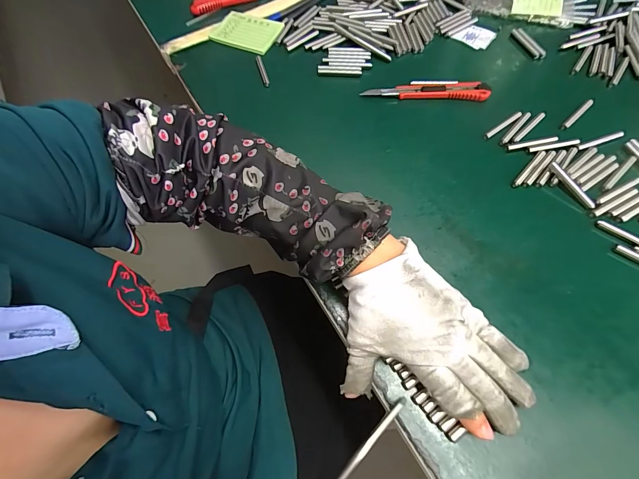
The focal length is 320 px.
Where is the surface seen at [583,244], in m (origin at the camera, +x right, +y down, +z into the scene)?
(0.258, 0.005, 0.311)

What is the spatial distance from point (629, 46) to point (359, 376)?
564 millimetres

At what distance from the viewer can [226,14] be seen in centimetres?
52.3

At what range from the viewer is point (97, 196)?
21.2 cm

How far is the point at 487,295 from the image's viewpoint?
290 millimetres

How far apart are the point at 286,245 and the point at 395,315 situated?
0.341 ft

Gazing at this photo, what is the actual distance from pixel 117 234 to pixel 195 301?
21.4cm

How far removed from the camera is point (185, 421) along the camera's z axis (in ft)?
0.832

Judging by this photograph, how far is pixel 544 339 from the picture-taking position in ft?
0.886

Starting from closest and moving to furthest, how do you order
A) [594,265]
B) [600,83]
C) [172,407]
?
[172,407] → [594,265] → [600,83]

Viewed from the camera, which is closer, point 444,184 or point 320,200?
point 320,200

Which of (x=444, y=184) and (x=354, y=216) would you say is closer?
(x=354, y=216)

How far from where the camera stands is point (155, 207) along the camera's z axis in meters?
0.241

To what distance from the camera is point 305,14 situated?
499mm

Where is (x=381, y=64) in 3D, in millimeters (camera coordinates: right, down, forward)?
(86, -245, 446)

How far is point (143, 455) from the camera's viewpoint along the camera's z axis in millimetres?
198

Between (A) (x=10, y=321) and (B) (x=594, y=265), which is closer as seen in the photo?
(A) (x=10, y=321)

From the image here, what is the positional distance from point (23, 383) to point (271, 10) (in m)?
0.585

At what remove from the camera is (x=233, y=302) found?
46.9cm

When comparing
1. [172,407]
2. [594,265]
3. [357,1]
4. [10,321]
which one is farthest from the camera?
[357,1]

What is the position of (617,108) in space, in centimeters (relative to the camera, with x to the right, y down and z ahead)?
(35.8, -15.7, 38.3)

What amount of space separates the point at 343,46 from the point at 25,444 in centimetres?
51.4

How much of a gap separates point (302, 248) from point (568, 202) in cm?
28.4
